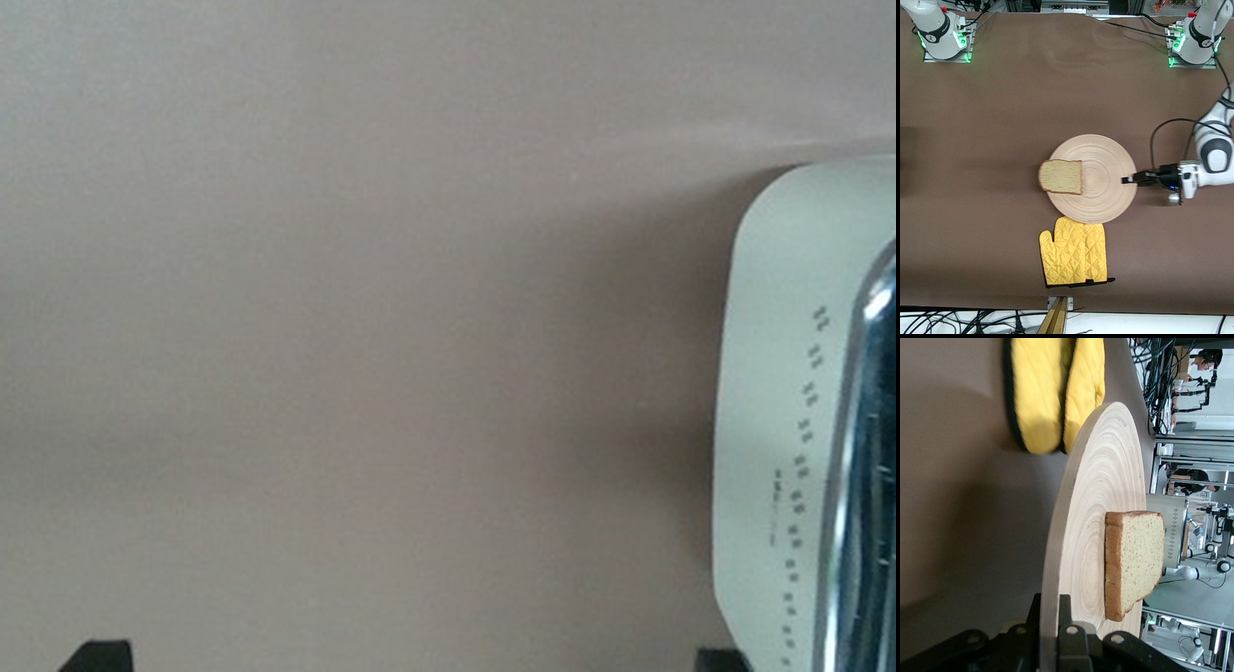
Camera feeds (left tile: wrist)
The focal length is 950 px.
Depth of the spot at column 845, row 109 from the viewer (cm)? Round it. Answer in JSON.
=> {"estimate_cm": 43}
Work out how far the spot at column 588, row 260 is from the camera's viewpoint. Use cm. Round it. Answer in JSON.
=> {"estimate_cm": 46}
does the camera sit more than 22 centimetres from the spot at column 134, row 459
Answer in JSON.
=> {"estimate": true}
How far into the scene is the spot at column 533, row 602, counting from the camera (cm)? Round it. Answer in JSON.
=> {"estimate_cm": 50}
